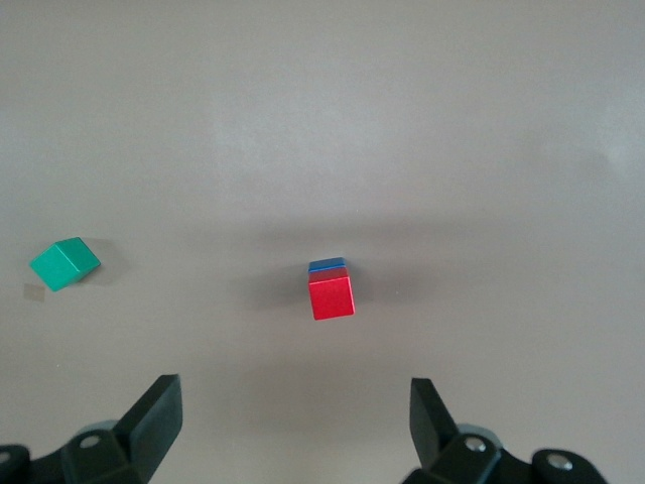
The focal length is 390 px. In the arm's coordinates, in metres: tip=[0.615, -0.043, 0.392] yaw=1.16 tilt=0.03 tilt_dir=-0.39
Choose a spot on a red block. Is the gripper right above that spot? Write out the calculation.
Red block: pixel (330, 286)
Where the gripper would land: (314, 246)
Error right in the picture ≈ 0.020 m
Error up in the picture ≈ -0.035 m
Picture right, in the arm's axes = (cos(yaw), sin(yaw)) = (cos(1.16), sin(1.16)) = (0.399, 0.917)
Picture up, in the arm's axes = (-sin(yaw), cos(yaw)) = (-0.917, 0.399)
Move = error right × picture right + error up × picture up = 0.020 × (0.399, 0.917) + (-0.035) × (-0.917, 0.399) = (0.040, 0.004) m
New position = tip + move = (0.615, -0.043) + (0.040, 0.004) = (0.655, -0.039) m
Length of the move = √(0.040² + 0.004²) = 0.040 m
Lined up (within 0.02 m)? 0.040 ≥ 0.02, so no
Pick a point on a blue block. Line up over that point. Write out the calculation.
Blue block: pixel (337, 262)
Where the gripper would land: (314, 246)
Error right in the picture ≈ 0.030 m
Error up in the picture ≈ -0.020 m
Picture right, in the arm's axes = (cos(yaw), sin(yaw)) = (cos(1.16), sin(1.16)) = (0.399, 0.917)
Picture up, in the arm's axes = (-sin(yaw), cos(yaw)) = (-0.917, 0.399)
Move = error right × picture right + error up × picture up = 0.030 × (0.399, 0.917) + (-0.020) × (-0.917, 0.399) = (0.030, 0.020) m
New position = tip + move = (0.615, -0.043) + (0.030, 0.020) = (0.645, -0.023) m
Length of the move = √(0.030² + 0.020²) = 0.036 m
Already lined up (within 0.02 m)? 0.036 ≥ 0.02, so no
